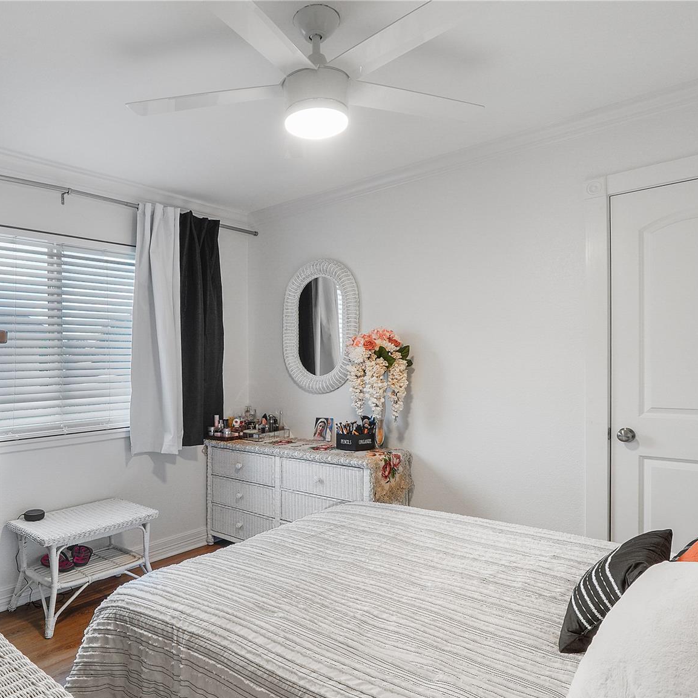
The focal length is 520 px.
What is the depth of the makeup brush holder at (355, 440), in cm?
321.0
